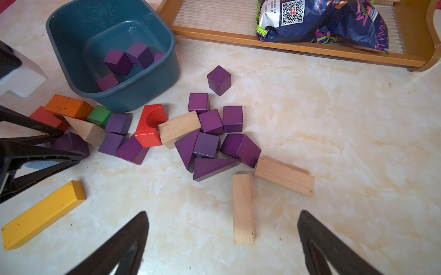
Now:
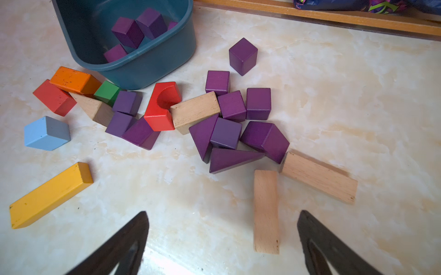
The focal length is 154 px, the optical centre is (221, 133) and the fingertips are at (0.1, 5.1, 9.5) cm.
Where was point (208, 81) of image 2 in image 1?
[190, 102]
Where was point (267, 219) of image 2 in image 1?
[244, 216]
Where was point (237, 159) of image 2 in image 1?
[217, 166]
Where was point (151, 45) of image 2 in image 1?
[141, 75]
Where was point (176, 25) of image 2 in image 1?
[163, 57]
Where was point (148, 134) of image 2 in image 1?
[138, 150]
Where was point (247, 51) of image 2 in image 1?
[222, 76]
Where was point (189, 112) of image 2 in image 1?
[174, 129]
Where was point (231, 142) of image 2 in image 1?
[211, 152]
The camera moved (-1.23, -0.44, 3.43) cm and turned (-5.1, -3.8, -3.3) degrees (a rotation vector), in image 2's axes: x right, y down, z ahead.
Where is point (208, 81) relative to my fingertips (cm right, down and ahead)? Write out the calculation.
In image 1: (190, 102)
Lens distortion: small
Without the rotation = (190, 102) rotated by (5.1, 3.8, 3.3) degrees = (202, 86)
Parallax in x = 202 - 208 = -6 px, too small to triangulate
Estimated depth ≈ 20.3 cm
Right of the camera ≈ -1.6 cm
Down from the camera ≈ -6.4 cm
Offset = (right, down, depth) - fingertips = (-1.6, -6.4, 20.3) - (0.1, 5.1, 9.5) = (-1.7, -11.5, 10.8) cm
Between the fingers? no
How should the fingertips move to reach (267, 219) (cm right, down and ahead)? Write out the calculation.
In image 1: (244, 216)
Lens distortion: small
Without the rotation = (244, 216) rotated by (5.1, 3.8, 3.3) degrees = (249, 201)
Parallax in x = 249 - 267 = -18 px
Pixels from centre = 249 - 221 = 28 px
Depth = (focal length · move right - pixels from centre · move ahead) / parallax = (154 · (-1.23) - 28 · 3.43) / (-18) = (-189.42 - 96.04) / (-18) = -285.46 / (-18) = 15.9 cm
Right of the camera ≈ 4.7 cm
Down from the camera ≈ 8.4 cm
Offset = (right, down, depth) - fingertips = (4.7, 8.4, 15.9) - (0.1, 5.1, 9.5) = (4.6, 3.3, 6.4) cm
Between the fingers? no
